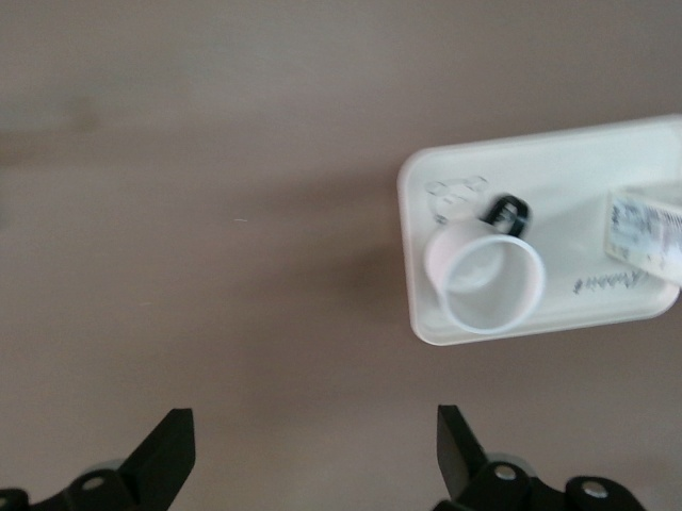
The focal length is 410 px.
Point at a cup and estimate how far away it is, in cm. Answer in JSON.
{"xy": [486, 274], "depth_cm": 45.5}
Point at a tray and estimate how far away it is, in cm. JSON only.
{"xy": [565, 172], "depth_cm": 42.2}
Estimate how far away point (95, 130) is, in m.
0.393
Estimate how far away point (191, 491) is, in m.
0.539
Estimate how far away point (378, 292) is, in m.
0.458
